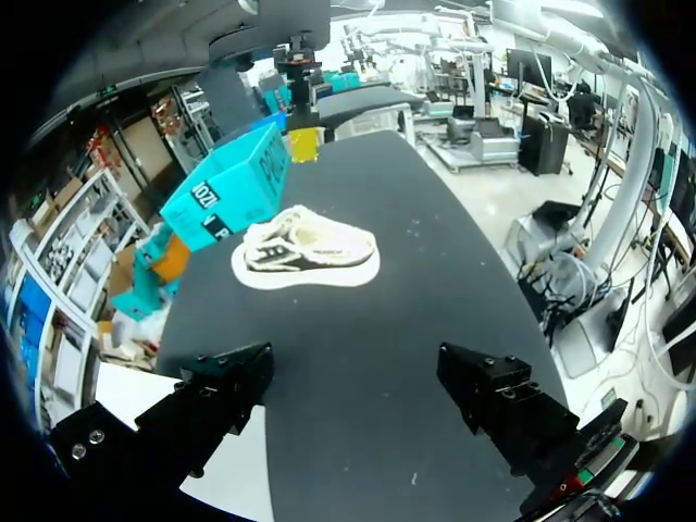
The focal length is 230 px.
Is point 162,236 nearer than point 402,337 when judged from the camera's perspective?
No

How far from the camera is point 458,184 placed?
5.378 ft

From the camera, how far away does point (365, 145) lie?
2.225 ft

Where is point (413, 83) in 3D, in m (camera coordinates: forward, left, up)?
(3.529, -1.227, 3.829)

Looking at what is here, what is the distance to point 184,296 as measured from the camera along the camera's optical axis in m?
0.423

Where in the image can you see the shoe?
(310,245)

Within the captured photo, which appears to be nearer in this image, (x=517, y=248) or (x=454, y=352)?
(x=454, y=352)

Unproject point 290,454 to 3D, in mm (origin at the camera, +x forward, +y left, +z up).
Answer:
(200, 77, -224)

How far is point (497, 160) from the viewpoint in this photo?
162.3cm

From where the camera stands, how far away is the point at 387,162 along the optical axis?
564 millimetres

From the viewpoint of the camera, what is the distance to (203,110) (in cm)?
255.1

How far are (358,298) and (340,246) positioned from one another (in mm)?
87

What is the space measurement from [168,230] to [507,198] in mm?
2559

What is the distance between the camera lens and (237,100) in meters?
1.269

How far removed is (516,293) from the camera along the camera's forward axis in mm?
265

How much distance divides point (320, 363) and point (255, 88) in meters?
2.130

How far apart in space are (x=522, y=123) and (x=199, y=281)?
8.306 ft

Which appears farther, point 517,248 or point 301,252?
point 517,248
